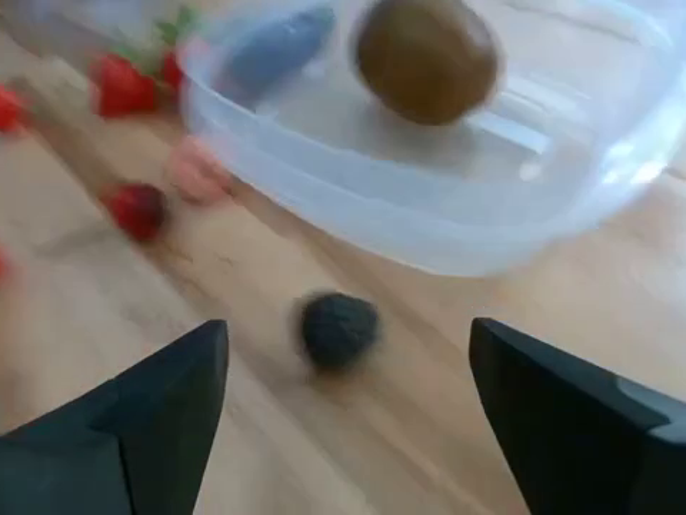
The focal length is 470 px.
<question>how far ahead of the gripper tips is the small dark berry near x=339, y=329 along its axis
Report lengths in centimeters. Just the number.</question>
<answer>2.6</answer>
